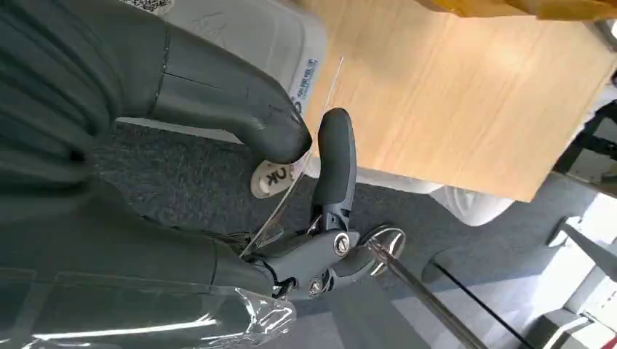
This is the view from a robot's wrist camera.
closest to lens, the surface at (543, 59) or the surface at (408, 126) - the surface at (408, 126)
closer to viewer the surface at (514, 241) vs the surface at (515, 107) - the surface at (515, 107)
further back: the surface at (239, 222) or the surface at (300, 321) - the surface at (300, 321)
